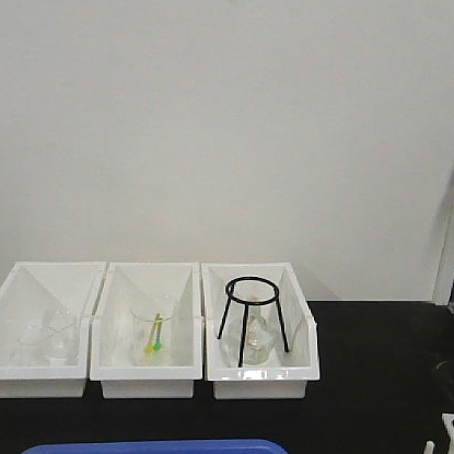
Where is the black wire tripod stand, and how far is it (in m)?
(230, 295), 0.933 m
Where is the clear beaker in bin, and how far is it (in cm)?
(152, 344), 85.9 cm
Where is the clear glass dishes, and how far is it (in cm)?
(54, 341), 87.7 cm
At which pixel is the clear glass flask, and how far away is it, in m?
(257, 329), 0.850 m
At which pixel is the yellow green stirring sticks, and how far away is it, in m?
(154, 344), 0.858 m
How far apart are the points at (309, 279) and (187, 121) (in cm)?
36.4
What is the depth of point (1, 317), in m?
0.806
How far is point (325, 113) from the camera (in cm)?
88.3
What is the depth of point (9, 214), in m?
0.946
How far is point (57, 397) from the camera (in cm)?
77.9
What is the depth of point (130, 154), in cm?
90.6
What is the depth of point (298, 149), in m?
0.904
